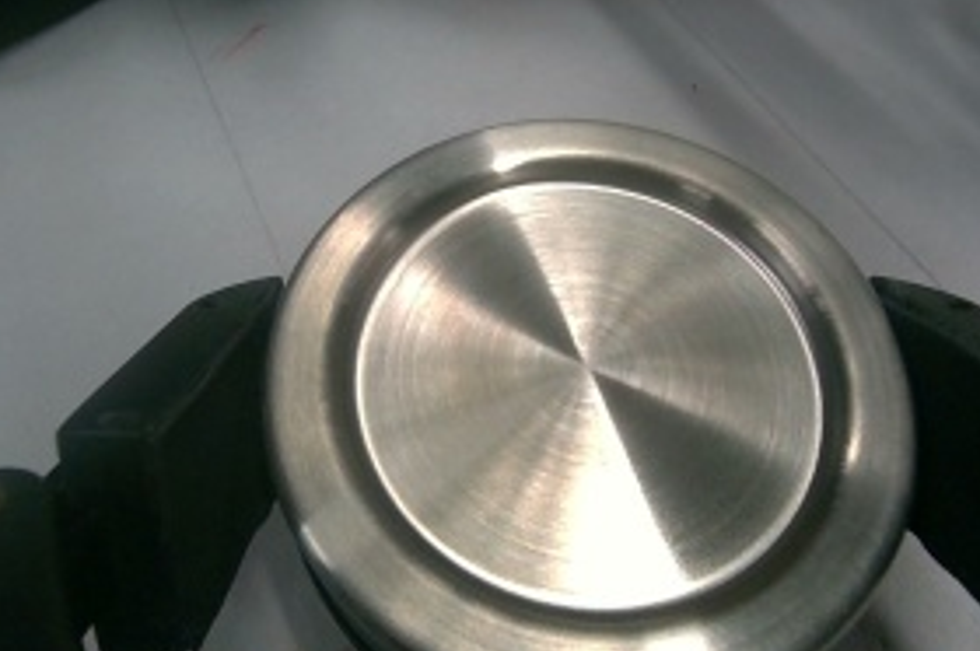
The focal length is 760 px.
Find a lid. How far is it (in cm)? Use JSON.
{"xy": [589, 414], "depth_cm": 7.7}
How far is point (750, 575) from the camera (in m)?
0.069
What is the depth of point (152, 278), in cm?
12.3
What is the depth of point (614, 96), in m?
0.144
